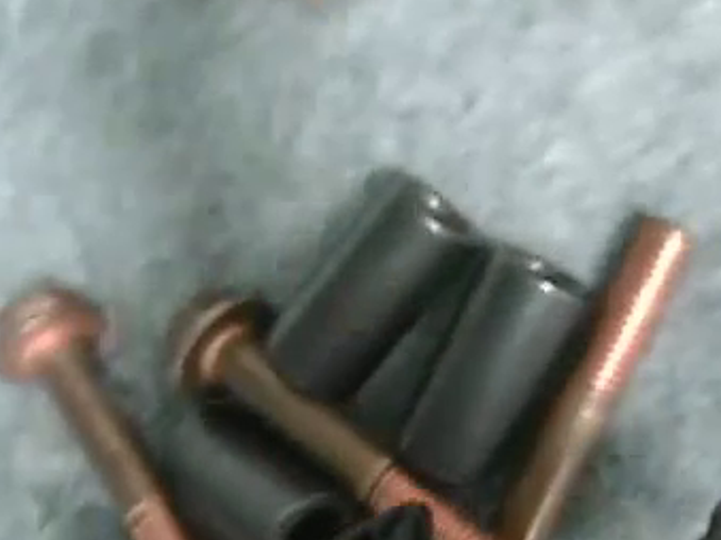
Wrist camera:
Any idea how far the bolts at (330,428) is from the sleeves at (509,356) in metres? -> about 0.032 metres
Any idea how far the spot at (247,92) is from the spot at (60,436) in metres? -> about 0.079 metres
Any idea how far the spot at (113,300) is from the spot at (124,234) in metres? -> about 0.013 metres
